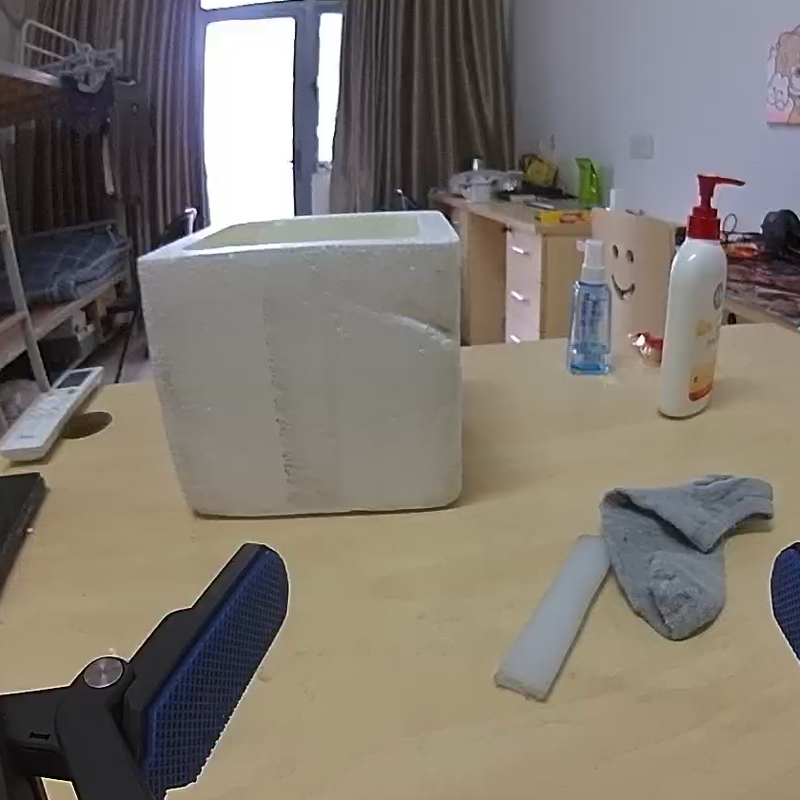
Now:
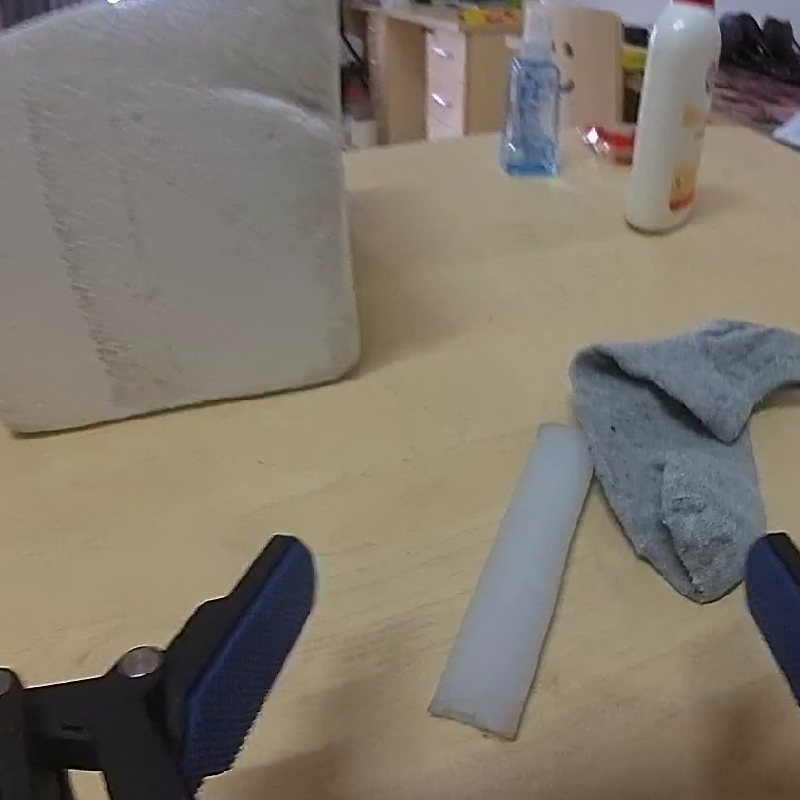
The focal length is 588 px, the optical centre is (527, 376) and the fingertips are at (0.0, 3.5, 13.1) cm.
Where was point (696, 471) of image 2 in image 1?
[674, 560]
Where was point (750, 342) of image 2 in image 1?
[727, 488]
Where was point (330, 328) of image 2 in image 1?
[445, 471]
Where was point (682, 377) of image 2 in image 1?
[674, 509]
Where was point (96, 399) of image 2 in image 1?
[275, 498]
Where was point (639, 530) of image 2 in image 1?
[636, 596]
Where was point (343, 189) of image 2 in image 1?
[460, 383]
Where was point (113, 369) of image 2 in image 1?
[293, 479]
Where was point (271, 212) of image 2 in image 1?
[417, 393]
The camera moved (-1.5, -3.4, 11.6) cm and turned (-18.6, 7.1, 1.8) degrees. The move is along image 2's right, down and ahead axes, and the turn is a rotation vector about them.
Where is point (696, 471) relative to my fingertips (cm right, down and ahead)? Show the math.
In image 1: (674, 560)
Lens distortion: too large to triangulate
Depth ~ 18.1 cm
Right of the camera ~ 5.4 cm
Down from the camera ~ 3.0 cm
From the fingertips = (right, down, depth) - fingertips = (5.4, 3.0, 18.1) - (0.0, 3.5, 13.1) = (5.4, -0.5, 5.0) cm
Is that point where the fingertips would close? no
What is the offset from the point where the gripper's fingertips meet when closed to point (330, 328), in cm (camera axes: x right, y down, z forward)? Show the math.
In image 1: (445, 471)
Lens distortion: too large to triangulate
Depth ~ 21.2 cm
Right of the camera ~ -7.4 cm
Down from the camera ~ -1.8 cm
From the fingertips = (right, down, depth) - fingertips = (-7.4, -1.8, 21.2) - (0.0, 3.5, 13.1) = (-7.4, -5.3, 8.1) cm
Is that point where the fingertips would close? no
